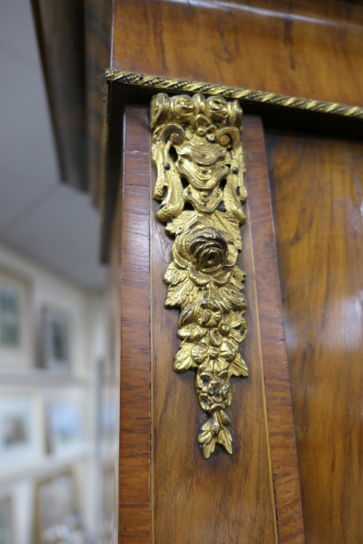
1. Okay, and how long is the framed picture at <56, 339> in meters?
around 0.33 metres
